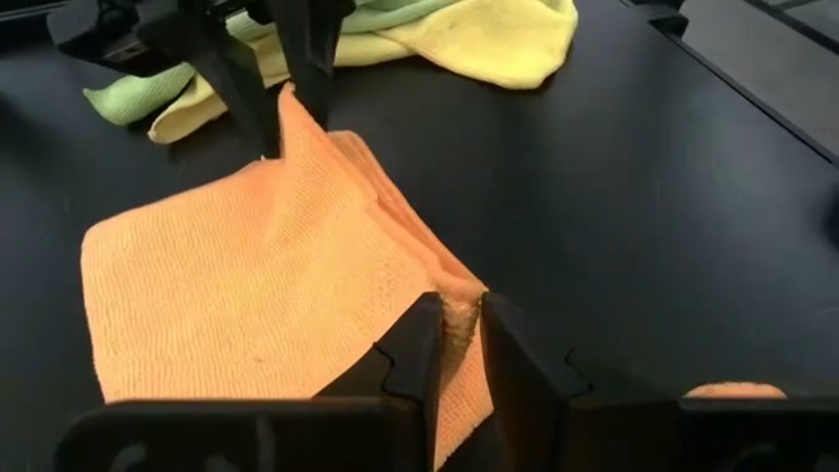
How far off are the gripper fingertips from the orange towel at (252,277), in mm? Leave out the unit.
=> 134
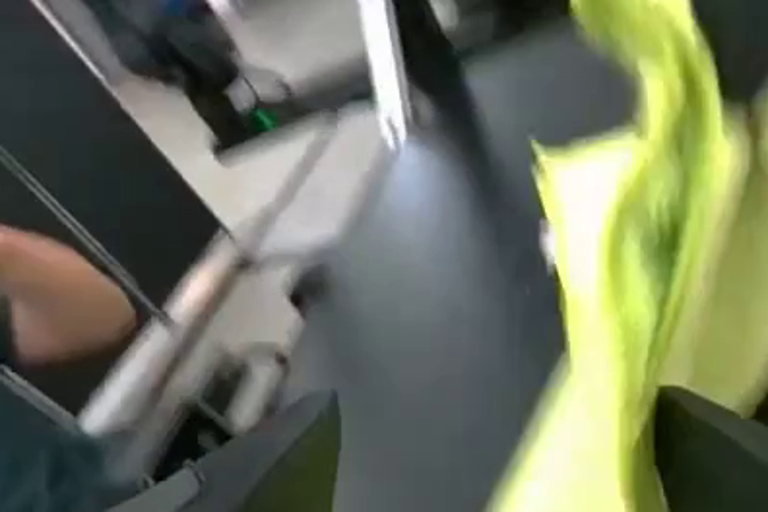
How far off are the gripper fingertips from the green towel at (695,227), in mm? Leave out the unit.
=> 48
